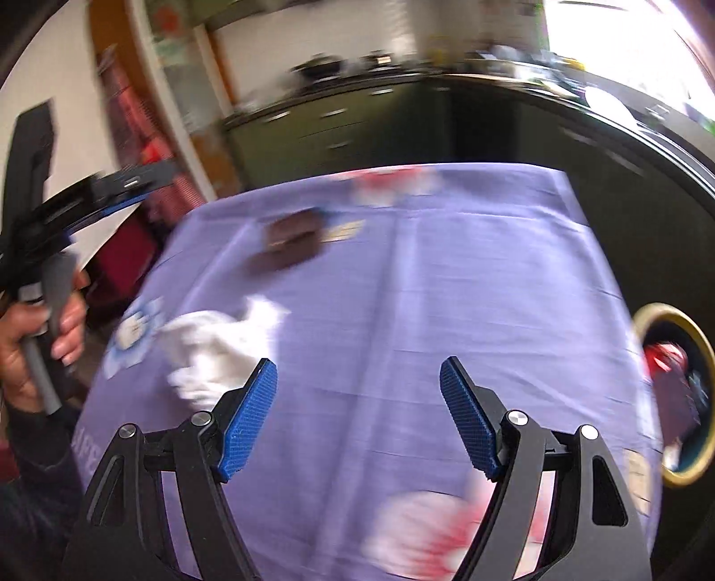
what depth is point <344, 302> at
Measure in centimetres. Roughly is fine. approximately 25 cm
What's the range from the camera to point <303, 216>? Measure in centimetres. Roughly is fine. approximately 33 cm
At what distance from the camera does point <228, 172> appear? Measure in centimetres. Roughly is fine. approximately 136 cm
9 cm: is point <150, 404> farther than that from the camera? Reply YES or NO. YES
how far away is point <281, 69> from the camera in this shot
Measure in centimetres. Roughly is fine. approximately 145 cm
